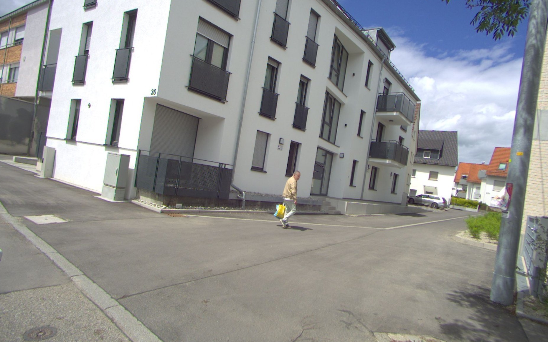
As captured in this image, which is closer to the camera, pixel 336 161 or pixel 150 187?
pixel 150 187

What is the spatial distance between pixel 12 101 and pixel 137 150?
15.2 metres

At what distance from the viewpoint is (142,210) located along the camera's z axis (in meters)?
8.13

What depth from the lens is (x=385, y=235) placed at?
394 inches

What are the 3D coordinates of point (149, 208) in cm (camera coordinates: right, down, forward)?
(-365, 105, 849)

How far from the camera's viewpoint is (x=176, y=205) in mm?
8805

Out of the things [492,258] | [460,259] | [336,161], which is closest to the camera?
[460,259]

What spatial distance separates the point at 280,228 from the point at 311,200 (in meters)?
5.32

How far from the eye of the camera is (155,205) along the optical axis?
28.2 feet

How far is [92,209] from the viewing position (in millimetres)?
7308

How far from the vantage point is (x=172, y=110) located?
10263 millimetres

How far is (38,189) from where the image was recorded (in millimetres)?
9057

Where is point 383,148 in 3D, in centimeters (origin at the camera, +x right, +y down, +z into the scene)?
(692, -139, 1843)

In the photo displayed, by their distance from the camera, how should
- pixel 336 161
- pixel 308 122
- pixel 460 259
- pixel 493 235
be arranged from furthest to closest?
pixel 336 161 > pixel 308 122 > pixel 493 235 > pixel 460 259

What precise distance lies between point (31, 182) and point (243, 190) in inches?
290

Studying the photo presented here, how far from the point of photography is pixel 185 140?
10957 mm

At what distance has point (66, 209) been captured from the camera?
6.94 m

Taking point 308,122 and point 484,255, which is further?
point 308,122

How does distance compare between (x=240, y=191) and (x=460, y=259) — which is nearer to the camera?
(x=460, y=259)

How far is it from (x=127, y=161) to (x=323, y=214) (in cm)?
853

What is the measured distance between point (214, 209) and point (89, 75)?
23.1ft

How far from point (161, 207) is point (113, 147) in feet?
9.99

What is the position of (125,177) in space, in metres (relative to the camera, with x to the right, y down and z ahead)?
(-4.56, 0.19, 8.94)
